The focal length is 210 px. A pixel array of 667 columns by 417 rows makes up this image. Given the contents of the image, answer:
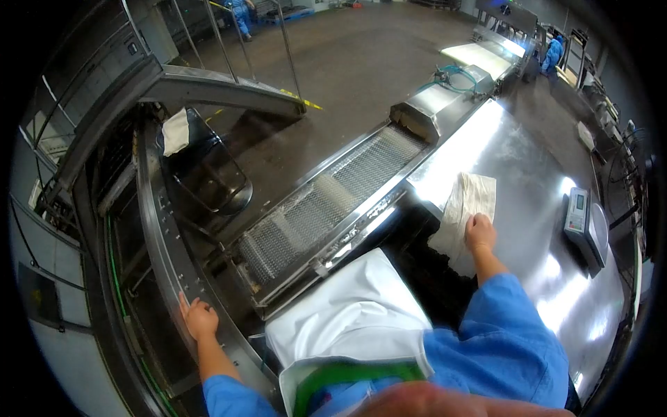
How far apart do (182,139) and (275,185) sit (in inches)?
29.52

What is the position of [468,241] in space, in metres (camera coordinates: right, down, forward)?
(0.357, 0.087, 0.473)

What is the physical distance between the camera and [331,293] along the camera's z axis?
0.645 metres

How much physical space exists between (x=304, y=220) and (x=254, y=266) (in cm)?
18.7

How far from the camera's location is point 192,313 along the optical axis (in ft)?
1.322

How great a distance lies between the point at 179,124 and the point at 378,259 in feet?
4.129

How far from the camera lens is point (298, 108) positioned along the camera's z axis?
1662 millimetres

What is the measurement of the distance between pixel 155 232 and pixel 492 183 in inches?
42.83

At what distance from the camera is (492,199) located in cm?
50.0

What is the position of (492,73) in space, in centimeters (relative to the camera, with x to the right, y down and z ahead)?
(93.2, -79.0, 78.5)

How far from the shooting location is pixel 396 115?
0.669m

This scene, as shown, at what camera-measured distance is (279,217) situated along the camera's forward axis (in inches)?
23.63

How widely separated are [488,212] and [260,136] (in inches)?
70.13

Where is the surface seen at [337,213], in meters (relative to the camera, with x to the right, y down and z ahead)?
(0.012, 0.013, 0.564)

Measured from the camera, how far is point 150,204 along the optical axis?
22.84 inches

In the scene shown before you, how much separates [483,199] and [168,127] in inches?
59.32

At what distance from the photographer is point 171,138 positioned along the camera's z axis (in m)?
0.909

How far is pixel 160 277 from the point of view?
0.458 metres
